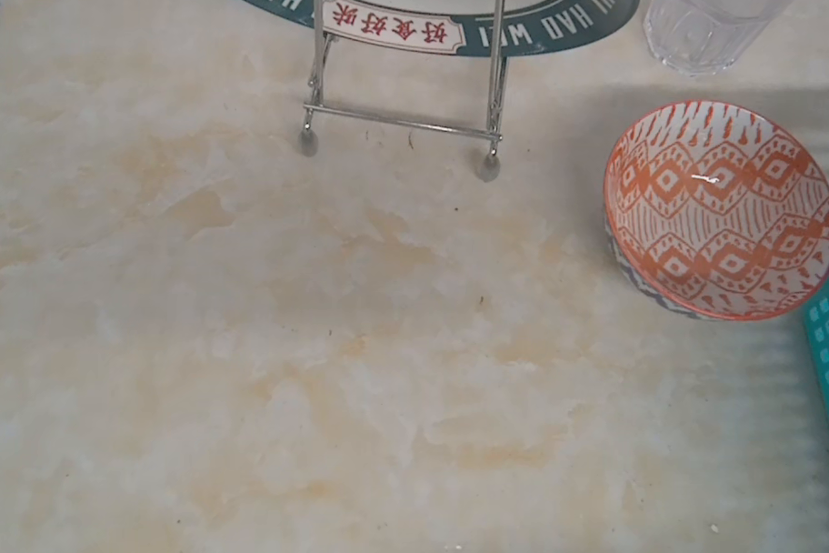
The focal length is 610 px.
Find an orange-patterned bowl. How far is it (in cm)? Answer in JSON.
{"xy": [719, 209], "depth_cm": 34.9}
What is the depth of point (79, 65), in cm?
39.8
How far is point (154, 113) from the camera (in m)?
0.39
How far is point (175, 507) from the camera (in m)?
0.30
